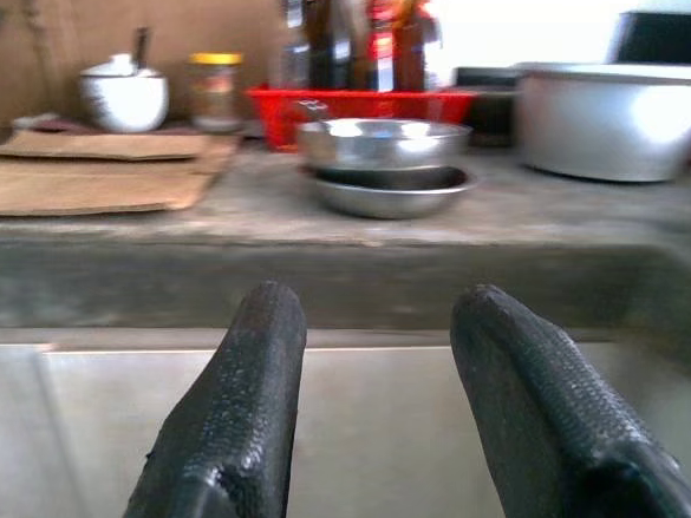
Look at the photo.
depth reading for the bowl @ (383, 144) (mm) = 377
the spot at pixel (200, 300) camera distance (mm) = 360
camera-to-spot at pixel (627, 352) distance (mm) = 399
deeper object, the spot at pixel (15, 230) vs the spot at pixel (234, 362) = spot at pixel (15, 230)
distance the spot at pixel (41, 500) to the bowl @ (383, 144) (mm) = 456
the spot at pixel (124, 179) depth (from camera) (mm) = 470
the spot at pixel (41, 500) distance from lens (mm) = 447
